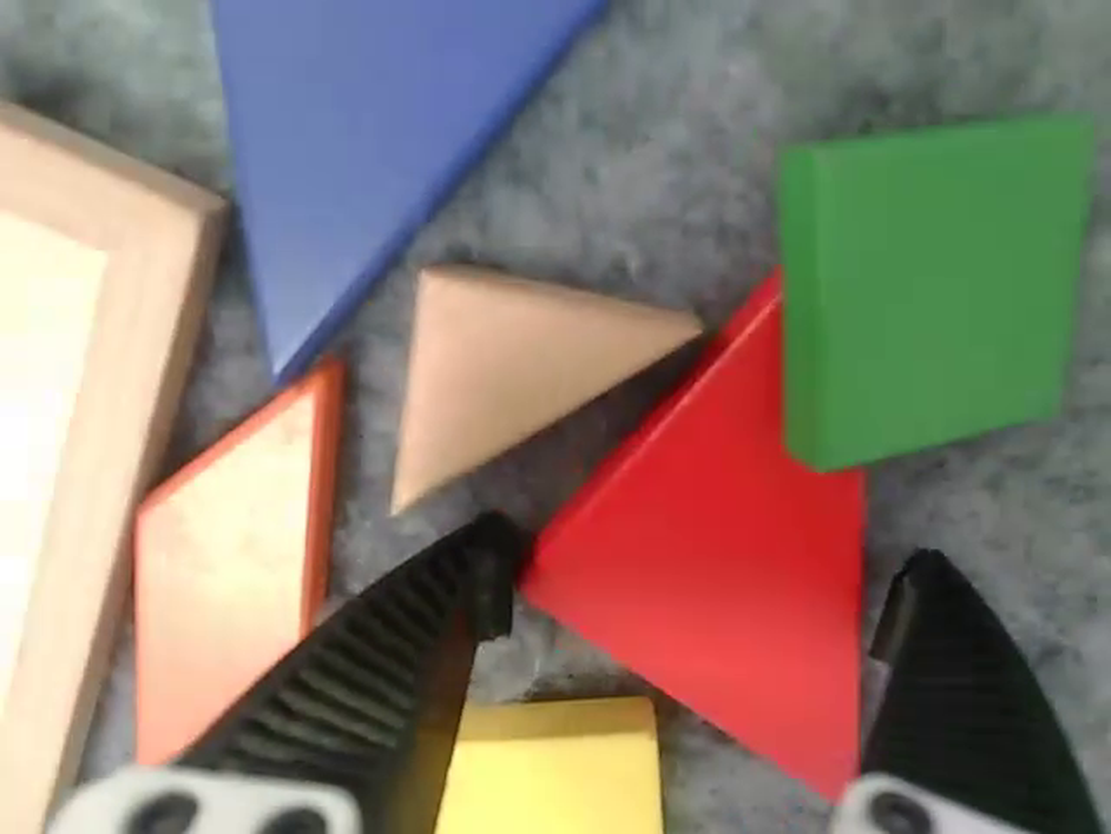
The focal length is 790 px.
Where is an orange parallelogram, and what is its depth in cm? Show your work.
Pixel: (235, 558)
Edge pixels: (134, 554), (326, 571)
Apparent size = sqrt((326 - 134)**2 + (571 - 554)**2) = 193 px
Physical size ~ 2.6 cm
Distance = focal length * physical size / apparent size = 790 * 2.6 / 193 = 10.6 cm
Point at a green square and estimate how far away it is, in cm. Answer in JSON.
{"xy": [927, 289], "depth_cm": 8.7}
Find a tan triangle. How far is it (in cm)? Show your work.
Pixel: (504, 365)
Edge pixels: (459, 268), (550, 425)
Apparent size = sqrt((550 - 459)**2 + (425 - 268)**2) = 181 px
Physical size ~ 2.2 cm
Distance = focal length * physical size / apparent size = 790 * 2.2 / 181 = 9.6 cm
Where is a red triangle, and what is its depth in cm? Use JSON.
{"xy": [710, 541], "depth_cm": 10.4}
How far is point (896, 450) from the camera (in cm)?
9.3
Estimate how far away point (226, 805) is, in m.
0.070
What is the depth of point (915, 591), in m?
0.102
